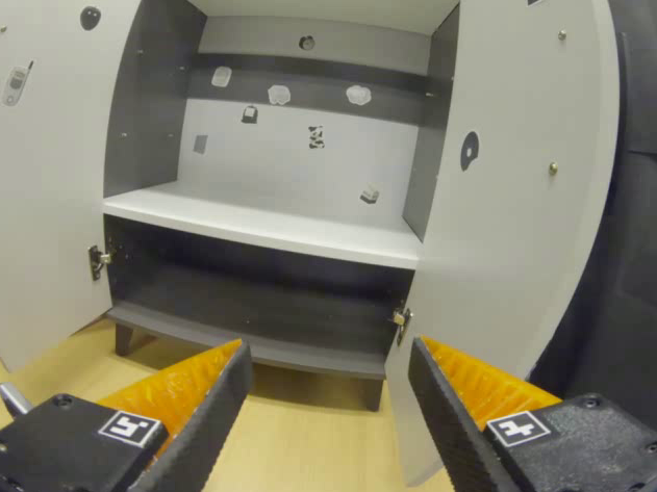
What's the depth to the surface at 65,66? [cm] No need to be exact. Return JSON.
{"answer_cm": 24}

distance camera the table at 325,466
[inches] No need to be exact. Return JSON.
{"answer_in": 16}

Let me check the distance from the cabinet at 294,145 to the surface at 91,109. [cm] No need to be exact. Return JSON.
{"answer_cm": 39}

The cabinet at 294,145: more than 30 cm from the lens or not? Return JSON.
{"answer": true}

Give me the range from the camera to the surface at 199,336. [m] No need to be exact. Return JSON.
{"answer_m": 0.50}

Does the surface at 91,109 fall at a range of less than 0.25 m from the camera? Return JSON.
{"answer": false}

